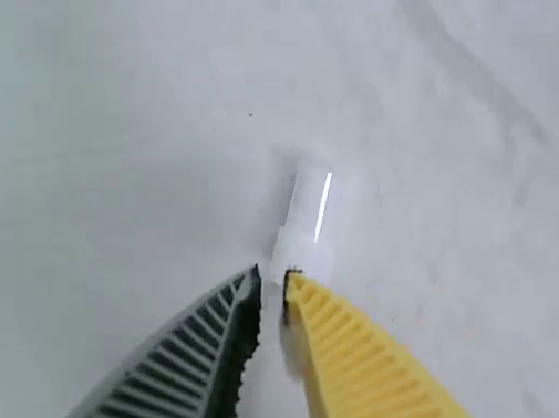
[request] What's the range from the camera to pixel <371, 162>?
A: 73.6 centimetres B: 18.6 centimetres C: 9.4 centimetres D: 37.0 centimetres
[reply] B: 18.6 centimetres
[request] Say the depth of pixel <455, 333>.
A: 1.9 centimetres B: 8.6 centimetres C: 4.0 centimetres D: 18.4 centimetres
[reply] D: 18.4 centimetres
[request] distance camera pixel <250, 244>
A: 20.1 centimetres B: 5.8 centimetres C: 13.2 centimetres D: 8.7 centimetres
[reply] A: 20.1 centimetres
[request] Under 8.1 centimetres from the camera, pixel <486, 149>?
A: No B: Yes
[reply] A: No
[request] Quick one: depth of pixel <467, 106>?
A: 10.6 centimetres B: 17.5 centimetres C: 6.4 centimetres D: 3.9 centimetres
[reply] B: 17.5 centimetres
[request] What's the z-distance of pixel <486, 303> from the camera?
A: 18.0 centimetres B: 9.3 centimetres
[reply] A: 18.0 centimetres
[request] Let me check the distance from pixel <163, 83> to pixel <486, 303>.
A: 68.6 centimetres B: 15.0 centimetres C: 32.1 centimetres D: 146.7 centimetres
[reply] B: 15.0 centimetres
